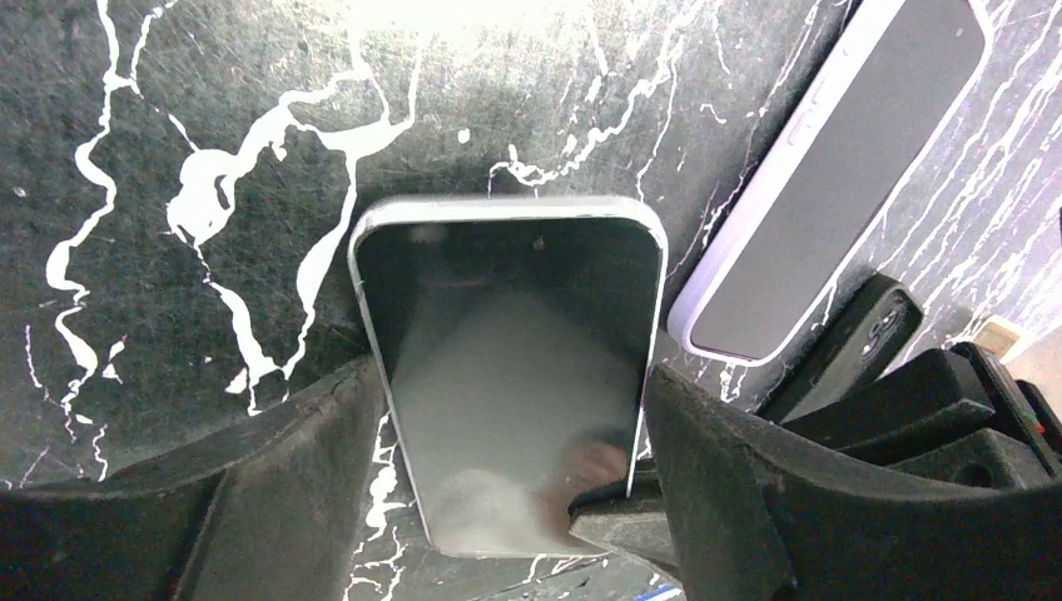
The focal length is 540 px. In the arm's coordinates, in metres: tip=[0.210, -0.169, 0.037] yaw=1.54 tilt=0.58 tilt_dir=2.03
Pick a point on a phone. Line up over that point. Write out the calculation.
Phone: pixel (908, 55)
Going straight down, the gripper lands at: (512, 370)
Error right in the picture ≈ 0.155 m
Error up in the picture ≈ 0.067 m
Picture right, in the arm's axes = (cos(yaw), sin(yaw)) = (cos(1.54), sin(1.54)) = (0.031, 1.000)
Picture up, in the arm's axes = (-sin(yaw), cos(yaw)) = (-1.000, 0.031)
Move = error right × picture right + error up × picture up = 0.155 × (0.031, 1.000) + 0.067 × (-1.000, 0.031) = (-0.062, 0.157) m
Goal = tip + move = (0.210, -0.169) + (-0.062, 0.157) = (0.148, -0.012) m
Distance to move = √((-0.062)² + 0.157²) = 0.169 m
Lined up before the move (within 0.02 m)? 0.169 ≥ 0.02, so no
